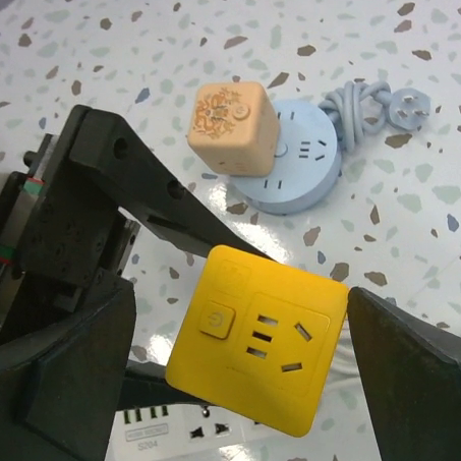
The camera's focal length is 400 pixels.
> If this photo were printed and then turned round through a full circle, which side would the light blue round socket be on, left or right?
right
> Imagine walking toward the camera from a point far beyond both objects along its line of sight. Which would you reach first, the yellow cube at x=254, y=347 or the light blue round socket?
the light blue round socket
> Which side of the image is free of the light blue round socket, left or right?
left
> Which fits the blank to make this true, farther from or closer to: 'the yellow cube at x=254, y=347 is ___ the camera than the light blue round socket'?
closer to
